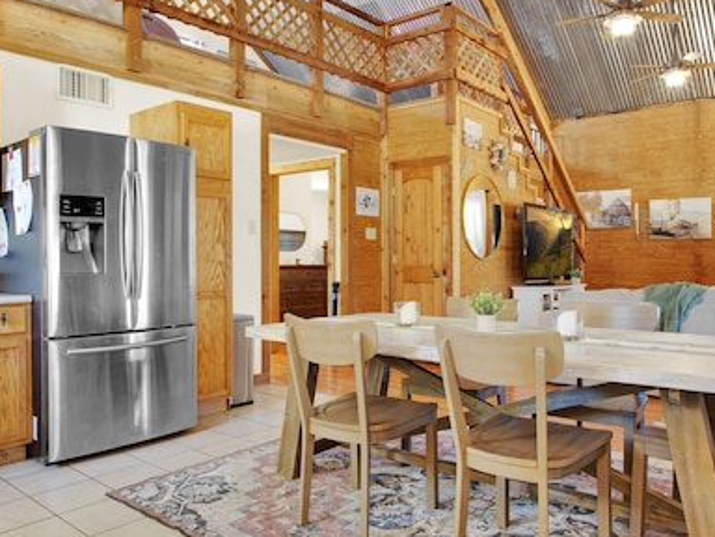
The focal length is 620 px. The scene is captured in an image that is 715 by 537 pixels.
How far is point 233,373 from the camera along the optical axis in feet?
15.4

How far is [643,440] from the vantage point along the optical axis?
2258 mm

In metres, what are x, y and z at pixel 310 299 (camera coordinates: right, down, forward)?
(-0.64, 0.42, 8.41)

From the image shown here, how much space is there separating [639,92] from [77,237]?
8.64m

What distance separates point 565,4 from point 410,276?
13.9 feet

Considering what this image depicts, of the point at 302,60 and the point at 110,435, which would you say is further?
the point at 302,60

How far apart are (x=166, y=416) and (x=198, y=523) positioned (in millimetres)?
1342

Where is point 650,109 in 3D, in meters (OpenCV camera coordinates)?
(4.49, -2.43, 9.65)

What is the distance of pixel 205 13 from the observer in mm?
5300

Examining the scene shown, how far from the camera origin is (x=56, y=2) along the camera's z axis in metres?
4.55

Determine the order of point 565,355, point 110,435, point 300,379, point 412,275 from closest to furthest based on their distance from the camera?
1. point 565,355
2. point 300,379
3. point 110,435
4. point 412,275

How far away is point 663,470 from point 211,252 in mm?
3204

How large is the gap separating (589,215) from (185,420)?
26.6ft

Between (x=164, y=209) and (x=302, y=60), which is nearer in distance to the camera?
(x=164, y=209)

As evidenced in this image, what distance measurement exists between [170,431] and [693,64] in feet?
21.4

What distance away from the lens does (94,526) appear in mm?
2642

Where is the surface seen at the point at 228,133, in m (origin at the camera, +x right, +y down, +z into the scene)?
(-0.97, -1.01, 4.70)

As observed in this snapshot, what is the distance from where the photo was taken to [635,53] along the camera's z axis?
344 inches

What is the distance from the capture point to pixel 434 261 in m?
6.94

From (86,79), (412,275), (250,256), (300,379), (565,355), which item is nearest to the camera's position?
(565,355)

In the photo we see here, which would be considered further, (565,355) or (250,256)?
(250,256)

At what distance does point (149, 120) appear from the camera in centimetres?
459

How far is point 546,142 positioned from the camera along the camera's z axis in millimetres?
9454
